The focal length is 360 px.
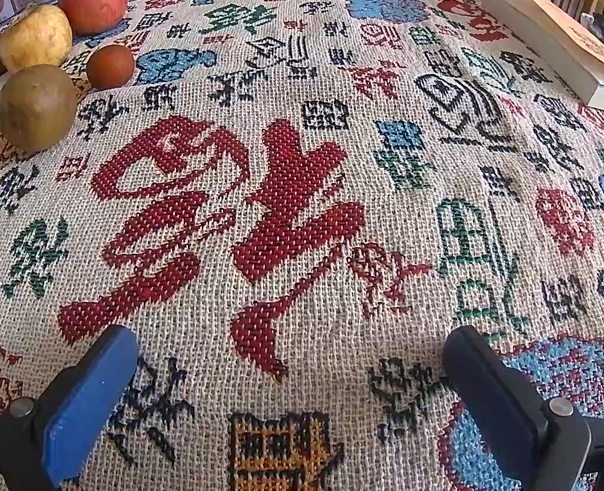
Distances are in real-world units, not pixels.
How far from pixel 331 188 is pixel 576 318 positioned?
11.7 centimetres

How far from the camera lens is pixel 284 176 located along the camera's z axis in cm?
14.9

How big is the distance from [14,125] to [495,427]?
225 millimetres

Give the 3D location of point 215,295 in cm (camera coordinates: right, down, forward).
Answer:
(-2.9, 1.7, 11.8)

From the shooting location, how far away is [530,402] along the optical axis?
0.07m

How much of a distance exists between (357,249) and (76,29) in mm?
293

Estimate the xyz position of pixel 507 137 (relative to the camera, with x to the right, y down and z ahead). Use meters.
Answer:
(0.113, -0.057, 0.169)

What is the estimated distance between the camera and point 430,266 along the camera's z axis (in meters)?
0.13

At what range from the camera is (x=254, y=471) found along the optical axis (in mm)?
89

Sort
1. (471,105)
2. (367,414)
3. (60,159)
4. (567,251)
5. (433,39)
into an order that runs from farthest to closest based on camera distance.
(433,39) → (471,105) → (60,159) → (567,251) → (367,414)

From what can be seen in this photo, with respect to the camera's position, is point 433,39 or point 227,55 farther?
point 433,39

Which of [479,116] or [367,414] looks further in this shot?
[479,116]

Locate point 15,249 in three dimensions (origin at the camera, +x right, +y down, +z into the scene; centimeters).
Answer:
(-12.6, 0.4, 12.4)

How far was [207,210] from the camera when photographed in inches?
5.45

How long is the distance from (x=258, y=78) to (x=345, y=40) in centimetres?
8.6

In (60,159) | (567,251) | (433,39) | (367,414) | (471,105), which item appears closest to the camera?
(367,414)

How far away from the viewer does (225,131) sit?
6.46 inches

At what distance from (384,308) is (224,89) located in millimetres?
136

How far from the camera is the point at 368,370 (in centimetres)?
10.6

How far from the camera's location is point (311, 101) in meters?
0.17

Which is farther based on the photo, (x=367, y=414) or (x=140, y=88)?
(x=140, y=88)

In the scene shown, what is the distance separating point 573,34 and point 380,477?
1.152ft

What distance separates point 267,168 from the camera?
151 mm
